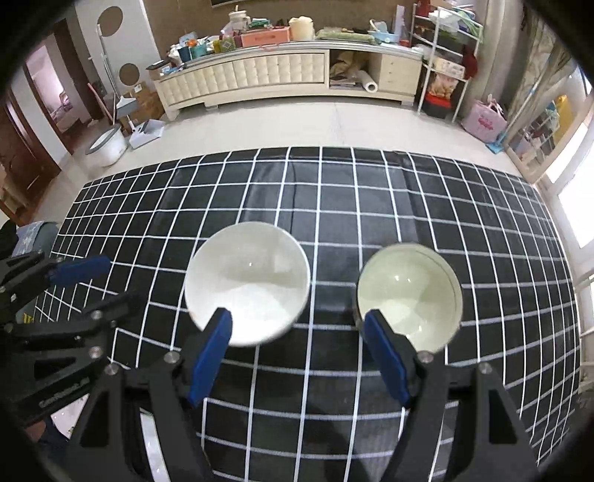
what depth is the patterned bowl located at (409, 296) at
Measure in cm.
Answer:
About 21.6 centimetres
what depth is the black grid-checked cloth located at (333, 185) at
Measure in cm.
Answer:
About 30.1 centimetres
what depth is the point at (204, 240) at
Measure in cm.
Answer:
About 27.4 centimetres
what depth is the point at (380, 168) at
Measure in cm.
Answer:
About 31.4 centimetres
